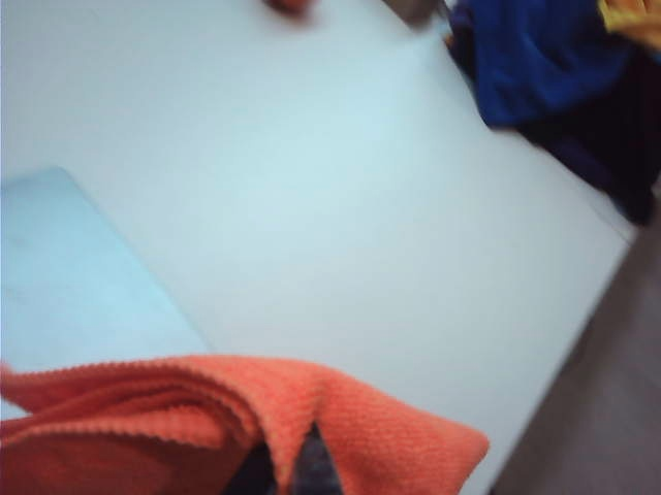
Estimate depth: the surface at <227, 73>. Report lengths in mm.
roughly 473 mm
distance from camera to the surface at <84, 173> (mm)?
roughly 354 mm
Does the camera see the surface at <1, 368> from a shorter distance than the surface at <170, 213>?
yes
